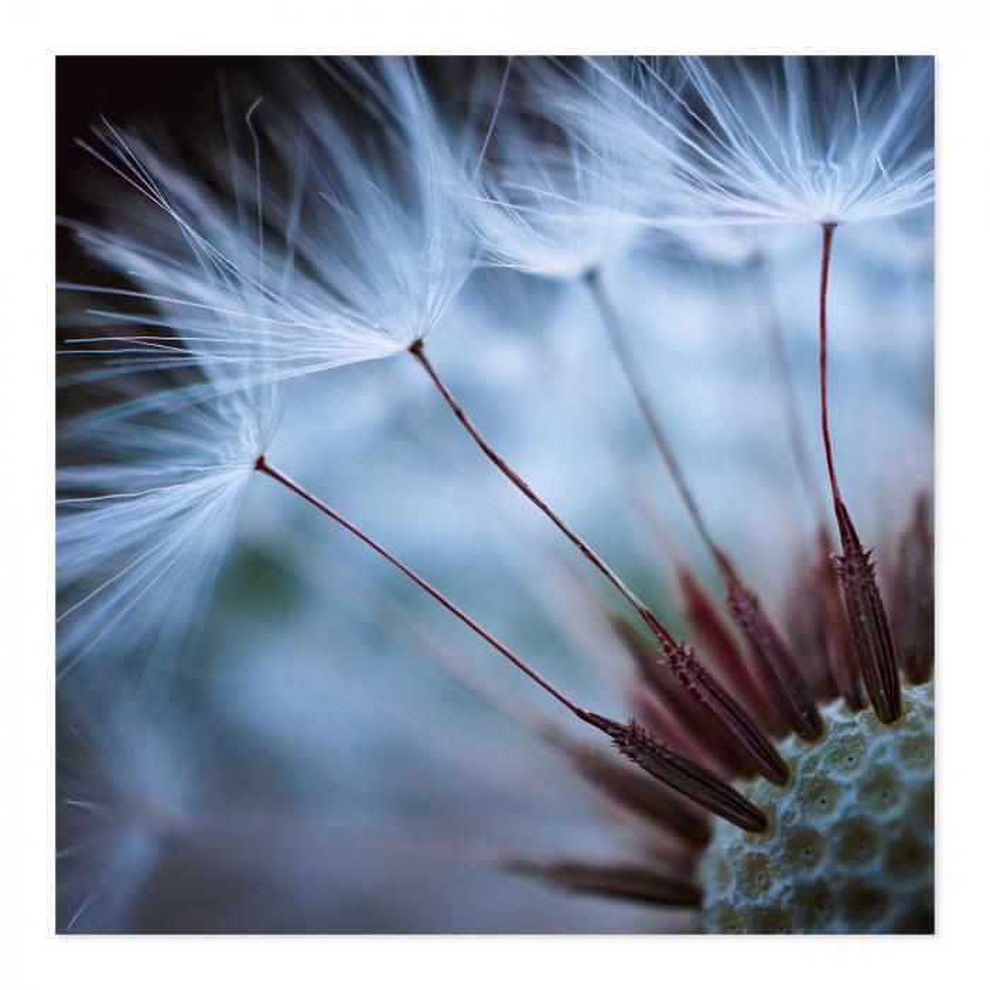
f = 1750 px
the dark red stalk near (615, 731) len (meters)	0.011
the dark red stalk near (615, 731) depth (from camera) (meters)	0.032
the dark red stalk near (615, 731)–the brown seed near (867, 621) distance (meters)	0.005
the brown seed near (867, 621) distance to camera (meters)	0.031
